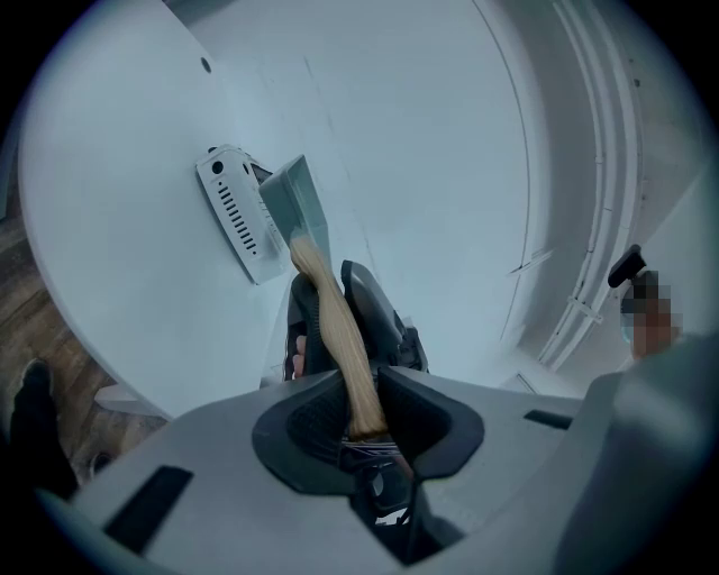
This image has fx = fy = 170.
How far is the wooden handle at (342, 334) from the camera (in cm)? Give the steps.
True size ≈ 2.3 cm
Endpoints: (323, 341), (358, 329)
Size in the image = √((358 − 323)² + (341 − 329)²) = 37 px
Depth = focal length × true size ÷ size in the image = 170 × 2.3 ÷ 37 = 10.6 cm
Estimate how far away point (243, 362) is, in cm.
22.3
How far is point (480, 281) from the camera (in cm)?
91.5
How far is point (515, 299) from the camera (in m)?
1.112
